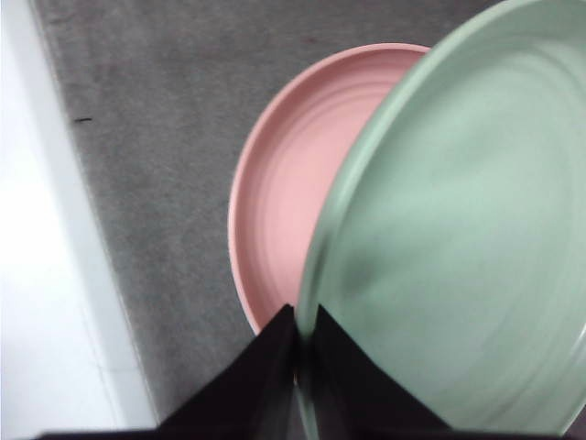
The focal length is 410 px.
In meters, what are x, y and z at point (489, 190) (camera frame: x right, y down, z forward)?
(0.074, -0.011, 0.162)

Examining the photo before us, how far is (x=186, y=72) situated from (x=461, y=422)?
0.227 m

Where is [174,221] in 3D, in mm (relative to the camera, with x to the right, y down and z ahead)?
(-69, 1, 226)

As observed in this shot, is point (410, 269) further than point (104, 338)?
No

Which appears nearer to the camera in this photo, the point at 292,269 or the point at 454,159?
the point at 454,159

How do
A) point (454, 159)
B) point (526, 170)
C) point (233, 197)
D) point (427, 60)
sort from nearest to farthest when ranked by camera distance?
point (427, 60) → point (454, 159) → point (526, 170) → point (233, 197)

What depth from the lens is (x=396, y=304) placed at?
0.525ft

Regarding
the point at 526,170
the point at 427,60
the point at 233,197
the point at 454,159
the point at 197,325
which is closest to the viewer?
the point at 427,60

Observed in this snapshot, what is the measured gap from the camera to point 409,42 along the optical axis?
0.274 meters

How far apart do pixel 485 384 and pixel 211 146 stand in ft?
0.610

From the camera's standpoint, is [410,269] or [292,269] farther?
[292,269]

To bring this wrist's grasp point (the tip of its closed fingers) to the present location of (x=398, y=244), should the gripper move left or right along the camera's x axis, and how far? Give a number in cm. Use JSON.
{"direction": "right", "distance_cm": 3.5}

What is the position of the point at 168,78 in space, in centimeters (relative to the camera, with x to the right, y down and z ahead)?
(-7.4, -7.9, 23.2)

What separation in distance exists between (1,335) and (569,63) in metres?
0.273

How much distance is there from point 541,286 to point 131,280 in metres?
0.205

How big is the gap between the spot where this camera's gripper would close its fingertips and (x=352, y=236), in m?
0.030

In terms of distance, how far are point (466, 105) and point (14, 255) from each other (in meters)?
0.216

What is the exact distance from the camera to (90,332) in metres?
0.211

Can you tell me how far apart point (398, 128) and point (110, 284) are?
16.9 centimetres

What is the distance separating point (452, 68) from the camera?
120 mm

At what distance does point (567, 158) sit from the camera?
0.569 ft

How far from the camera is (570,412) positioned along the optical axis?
19.1 cm

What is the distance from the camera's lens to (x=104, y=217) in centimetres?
21.7

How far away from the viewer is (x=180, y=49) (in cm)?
23.6

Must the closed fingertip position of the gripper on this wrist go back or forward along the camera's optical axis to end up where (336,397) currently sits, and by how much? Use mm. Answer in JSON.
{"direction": "back", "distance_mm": 47}

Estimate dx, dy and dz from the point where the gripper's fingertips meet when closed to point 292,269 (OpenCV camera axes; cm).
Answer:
(-0.5, -0.1, 10.8)

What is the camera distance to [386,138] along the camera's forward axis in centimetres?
12.4
